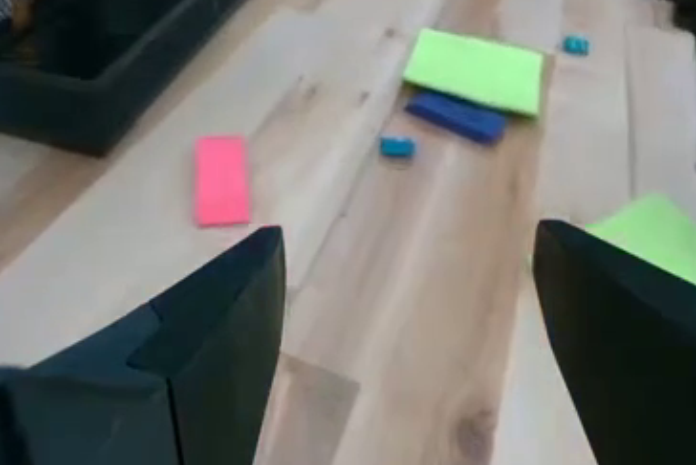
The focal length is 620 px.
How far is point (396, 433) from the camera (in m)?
0.186
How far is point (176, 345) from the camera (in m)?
0.064
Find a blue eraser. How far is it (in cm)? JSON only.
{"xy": [442, 110], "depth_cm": 31.5}
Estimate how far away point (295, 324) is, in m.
0.212
